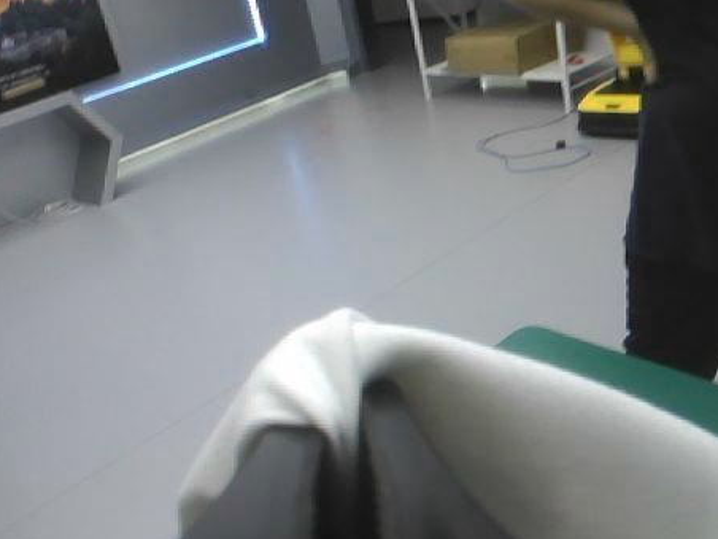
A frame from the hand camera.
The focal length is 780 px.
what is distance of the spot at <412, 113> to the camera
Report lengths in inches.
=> About 199.3 inches
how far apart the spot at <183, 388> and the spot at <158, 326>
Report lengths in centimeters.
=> About 53.5 centimeters
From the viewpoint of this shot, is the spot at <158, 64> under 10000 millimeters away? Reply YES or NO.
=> YES
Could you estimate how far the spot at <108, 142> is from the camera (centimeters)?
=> About 464.3 centimeters
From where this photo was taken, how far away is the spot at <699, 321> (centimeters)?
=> About 130.8 centimeters
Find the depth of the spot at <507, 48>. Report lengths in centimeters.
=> About 469.4 centimeters
